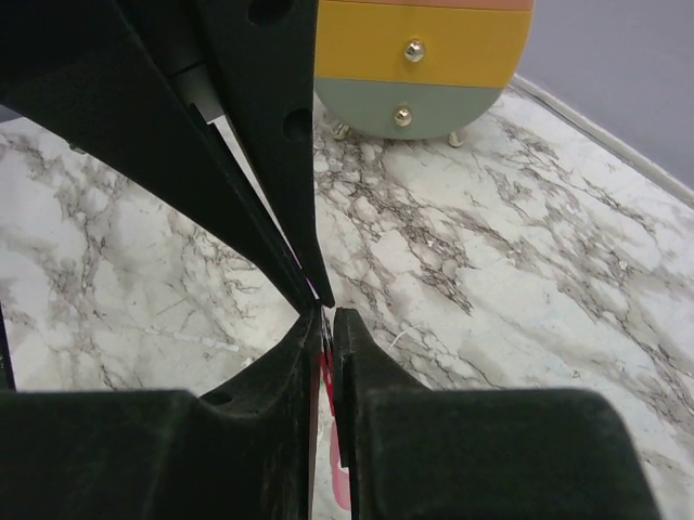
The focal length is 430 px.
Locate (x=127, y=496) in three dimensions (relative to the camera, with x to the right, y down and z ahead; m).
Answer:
(-0.015, 0.016, 0.029)

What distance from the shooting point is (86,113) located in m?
0.071

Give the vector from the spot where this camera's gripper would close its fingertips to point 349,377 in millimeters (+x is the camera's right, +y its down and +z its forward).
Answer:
(7, 5, -63)

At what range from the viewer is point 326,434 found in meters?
0.045

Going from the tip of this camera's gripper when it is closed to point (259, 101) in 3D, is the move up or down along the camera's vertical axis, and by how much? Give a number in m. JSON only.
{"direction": "up", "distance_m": 0.052}

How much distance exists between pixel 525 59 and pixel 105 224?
637mm

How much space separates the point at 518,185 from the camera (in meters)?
0.516

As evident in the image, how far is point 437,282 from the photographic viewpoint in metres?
0.429

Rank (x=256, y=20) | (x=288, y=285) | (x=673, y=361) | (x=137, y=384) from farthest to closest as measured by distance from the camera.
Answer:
(x=673, y=361)
(x=137, y=384)
(x=288, y=285)
(x=256, y=20)

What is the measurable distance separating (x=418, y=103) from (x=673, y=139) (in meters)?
0.332

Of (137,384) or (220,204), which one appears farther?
(137,384)

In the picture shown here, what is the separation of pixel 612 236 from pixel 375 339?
298 millimetres

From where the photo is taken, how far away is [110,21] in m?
0.061

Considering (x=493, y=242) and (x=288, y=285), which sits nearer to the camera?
(x=288, y=285)

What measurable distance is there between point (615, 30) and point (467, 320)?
433mm

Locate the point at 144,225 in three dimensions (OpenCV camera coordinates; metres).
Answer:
(-0.222, -0.039, 0.462)

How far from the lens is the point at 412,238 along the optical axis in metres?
0.461

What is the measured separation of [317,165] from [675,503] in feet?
1.521

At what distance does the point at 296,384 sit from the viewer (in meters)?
0.083

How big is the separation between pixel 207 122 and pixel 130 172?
0.020m

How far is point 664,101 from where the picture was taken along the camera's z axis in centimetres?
52.0

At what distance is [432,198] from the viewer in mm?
499

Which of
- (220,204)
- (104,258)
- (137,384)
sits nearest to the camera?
(220,204)

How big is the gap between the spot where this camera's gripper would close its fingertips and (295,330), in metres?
0.034

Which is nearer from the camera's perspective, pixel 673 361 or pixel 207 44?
pixel 207 44

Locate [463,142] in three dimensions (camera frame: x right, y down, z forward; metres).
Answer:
(0.151, -0.158, 0.562)

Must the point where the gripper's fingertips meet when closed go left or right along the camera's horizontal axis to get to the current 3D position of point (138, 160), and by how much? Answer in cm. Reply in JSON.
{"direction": "left", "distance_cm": 3.5}
